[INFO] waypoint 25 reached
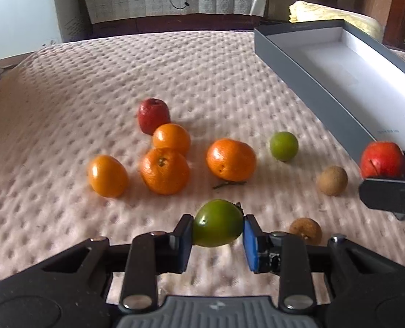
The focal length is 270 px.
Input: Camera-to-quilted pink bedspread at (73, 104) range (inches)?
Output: 12.7 inches
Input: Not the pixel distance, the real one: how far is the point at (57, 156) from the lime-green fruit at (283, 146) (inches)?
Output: 8.7 inches
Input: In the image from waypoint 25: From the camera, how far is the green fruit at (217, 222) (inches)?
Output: 5.5 inches
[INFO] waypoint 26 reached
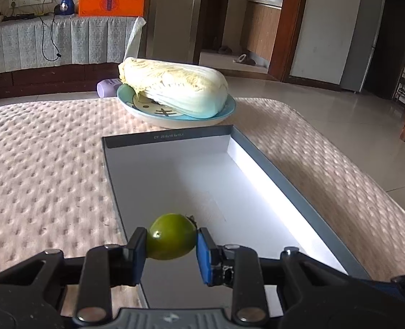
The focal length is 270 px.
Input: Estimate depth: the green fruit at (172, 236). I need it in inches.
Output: 5.3 inches
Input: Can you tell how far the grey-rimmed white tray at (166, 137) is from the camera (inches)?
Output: 12.8 inches
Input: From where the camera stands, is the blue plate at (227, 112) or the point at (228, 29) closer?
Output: the blue plate at (227, 112)
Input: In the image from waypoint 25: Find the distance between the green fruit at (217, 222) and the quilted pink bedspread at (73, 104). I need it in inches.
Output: 10.9 inches
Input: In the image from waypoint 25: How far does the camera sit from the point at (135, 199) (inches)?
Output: 8.4 inches
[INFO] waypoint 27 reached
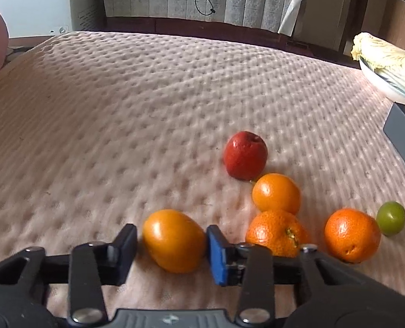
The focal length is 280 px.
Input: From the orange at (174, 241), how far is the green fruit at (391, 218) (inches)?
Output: 6.4 inches
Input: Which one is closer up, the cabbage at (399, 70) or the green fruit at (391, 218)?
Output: the green fruit
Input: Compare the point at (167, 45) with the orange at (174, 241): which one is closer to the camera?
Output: the orange at (174, 241)
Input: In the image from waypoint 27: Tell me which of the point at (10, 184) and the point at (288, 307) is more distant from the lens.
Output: the point at (10, 184)
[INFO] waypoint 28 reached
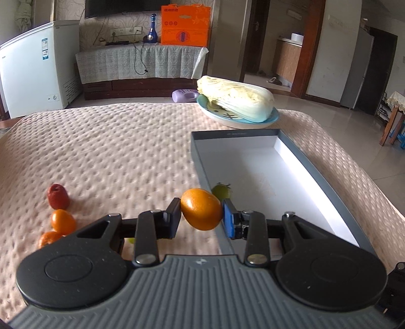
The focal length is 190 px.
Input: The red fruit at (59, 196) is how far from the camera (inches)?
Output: 7.4 inches
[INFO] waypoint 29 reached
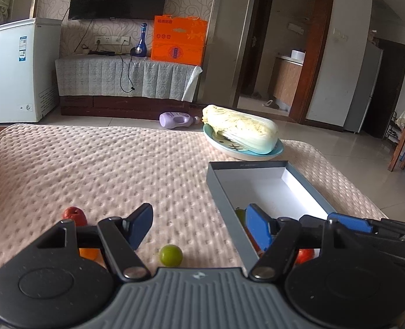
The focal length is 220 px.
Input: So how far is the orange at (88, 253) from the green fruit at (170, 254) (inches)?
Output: 3.6 inches
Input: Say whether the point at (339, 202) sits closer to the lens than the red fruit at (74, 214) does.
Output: nope
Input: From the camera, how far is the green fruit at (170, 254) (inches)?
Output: 8.8 inches
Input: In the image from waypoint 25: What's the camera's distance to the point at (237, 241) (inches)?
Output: 7.3 inches
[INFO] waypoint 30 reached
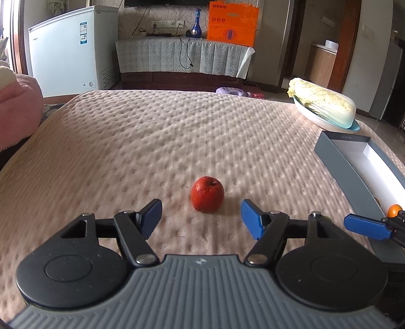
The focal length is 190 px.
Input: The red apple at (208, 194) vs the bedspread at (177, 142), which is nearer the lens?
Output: the red apple
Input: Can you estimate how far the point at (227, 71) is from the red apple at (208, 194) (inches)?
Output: 63.5 inches
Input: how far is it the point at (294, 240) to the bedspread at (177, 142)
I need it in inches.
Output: 8.0 inches
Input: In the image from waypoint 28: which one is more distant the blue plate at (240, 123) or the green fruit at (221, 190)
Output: the blue plate
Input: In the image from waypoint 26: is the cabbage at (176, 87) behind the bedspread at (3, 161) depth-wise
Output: yep
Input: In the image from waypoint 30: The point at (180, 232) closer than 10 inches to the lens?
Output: yep
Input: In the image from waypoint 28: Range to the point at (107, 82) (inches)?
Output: 59.7 inches
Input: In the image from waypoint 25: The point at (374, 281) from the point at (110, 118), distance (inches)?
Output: 11.6 inches
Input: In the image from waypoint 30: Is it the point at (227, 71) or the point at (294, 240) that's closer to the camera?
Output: the point at (294, 240)
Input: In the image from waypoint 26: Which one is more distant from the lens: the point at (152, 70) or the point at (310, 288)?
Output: the point at (152, 70)
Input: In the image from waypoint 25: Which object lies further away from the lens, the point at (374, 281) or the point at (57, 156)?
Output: the point at (57, 156)
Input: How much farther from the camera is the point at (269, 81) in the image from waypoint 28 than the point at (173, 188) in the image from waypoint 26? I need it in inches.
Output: 98.1 inches
